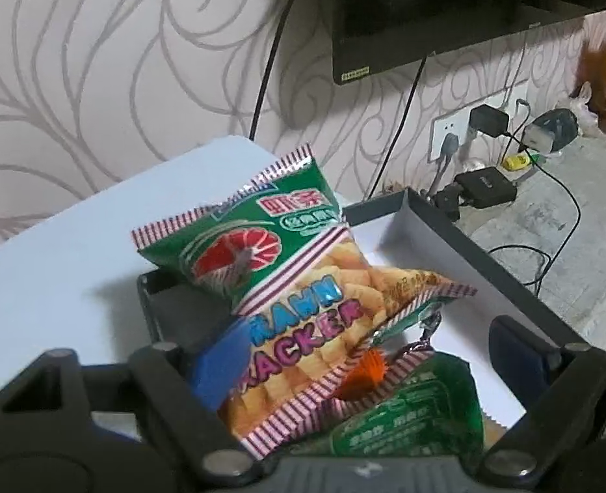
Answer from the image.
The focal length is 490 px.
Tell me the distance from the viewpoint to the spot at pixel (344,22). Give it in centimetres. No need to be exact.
48 cm.
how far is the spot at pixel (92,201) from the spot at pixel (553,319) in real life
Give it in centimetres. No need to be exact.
34 cm.
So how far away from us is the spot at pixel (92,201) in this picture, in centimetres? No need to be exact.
37 cm.
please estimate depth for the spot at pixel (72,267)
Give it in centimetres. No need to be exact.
31 cm.
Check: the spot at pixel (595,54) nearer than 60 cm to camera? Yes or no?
No.
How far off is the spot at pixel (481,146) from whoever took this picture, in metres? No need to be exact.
0.96 m.
